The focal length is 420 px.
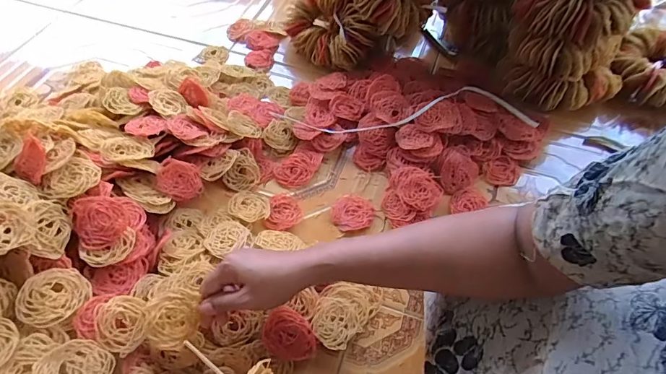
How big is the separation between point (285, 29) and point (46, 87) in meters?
0.46

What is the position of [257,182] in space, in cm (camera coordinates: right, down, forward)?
(-11.7, -0.7, 64.4)

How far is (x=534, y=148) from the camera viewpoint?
0.67m

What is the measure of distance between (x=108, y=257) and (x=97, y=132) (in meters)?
0.20

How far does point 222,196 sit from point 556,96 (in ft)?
1.91

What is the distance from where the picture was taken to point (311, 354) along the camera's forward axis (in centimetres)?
47.5

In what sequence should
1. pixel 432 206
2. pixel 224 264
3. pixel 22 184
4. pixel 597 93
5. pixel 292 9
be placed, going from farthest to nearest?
1. pixel 292 9
2. pixel 597 93
3. pixel 432 206
4. pixel 22 184
5. pixel 224 264

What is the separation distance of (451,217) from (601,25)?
0.41 m

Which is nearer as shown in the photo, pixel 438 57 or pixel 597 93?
pixel 597 93

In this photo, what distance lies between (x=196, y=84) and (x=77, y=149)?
205 mm

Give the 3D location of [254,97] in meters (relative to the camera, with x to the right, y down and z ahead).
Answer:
(-0.138, -0.159, 0.733)

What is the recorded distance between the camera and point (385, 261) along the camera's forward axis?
1.381ft

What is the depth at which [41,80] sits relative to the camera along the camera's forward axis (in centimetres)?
77.3

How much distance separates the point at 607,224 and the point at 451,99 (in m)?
0.43

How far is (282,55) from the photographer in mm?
839

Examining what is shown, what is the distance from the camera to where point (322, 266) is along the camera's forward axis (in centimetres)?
41.9

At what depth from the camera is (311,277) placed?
0.42m

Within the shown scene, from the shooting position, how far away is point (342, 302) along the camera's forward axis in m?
0.52

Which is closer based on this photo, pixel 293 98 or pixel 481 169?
pixel 481 169

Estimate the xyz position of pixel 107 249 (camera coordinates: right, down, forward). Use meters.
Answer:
(-0.268, 0.074, 0.494)

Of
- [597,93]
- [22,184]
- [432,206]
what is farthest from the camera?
[597,93]

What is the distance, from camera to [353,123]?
27.26 inches

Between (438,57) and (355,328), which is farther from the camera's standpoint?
(438,57)
